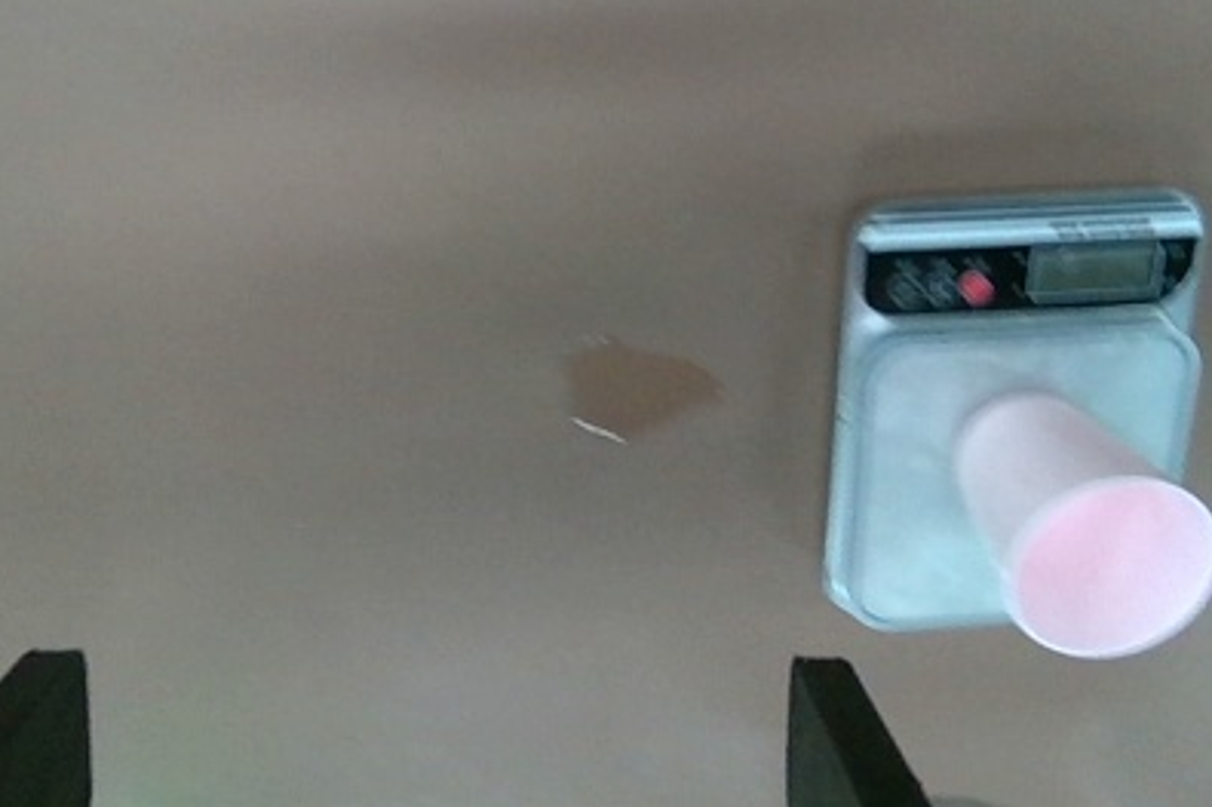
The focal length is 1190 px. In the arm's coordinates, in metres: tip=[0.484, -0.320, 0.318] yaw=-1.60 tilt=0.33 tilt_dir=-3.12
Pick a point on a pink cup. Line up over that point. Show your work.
Pink cup: pixel (1106, 550)
Spot straight below the gripper: (472, 53)
Error right in the image ~ 0.224 m
Error up in the image ~ -0.159 m
Image right, in the arm's axes = (cos(yaw), sin(yaw)) = (cos(-1.60), sin(-1.60)) = (-0.029, -1.000)
Image up, in the arm's axes = (-sin(yaw), cos(yaw)) = (1.000, -0.029)
Move = error right * image right + error up * image up = 0.224 * (-0.029, -1.000) + (-0.159) * (1.000, -0.029) = (-0.165, -0.219) m
Goal = tip + move = (0.484, -0.320) + (-0.165, -0.219) = (0.319, -0.539) m
Length of the move = sqrt((-0.165)**2 + (-0.219)**2) = 0.274 m
Lined up to begin with (within 0.02 m)? 0.274 >= 0.02, so no
